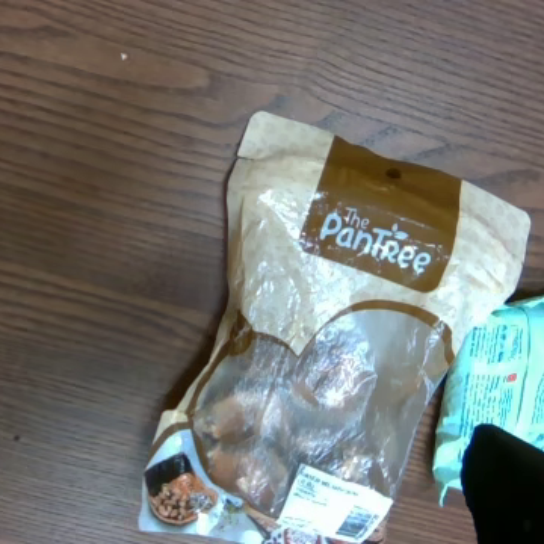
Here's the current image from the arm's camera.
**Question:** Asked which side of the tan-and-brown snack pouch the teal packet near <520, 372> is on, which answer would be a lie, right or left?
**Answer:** left

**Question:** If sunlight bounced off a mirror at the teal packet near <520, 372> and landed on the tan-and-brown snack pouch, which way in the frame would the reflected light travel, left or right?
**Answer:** left

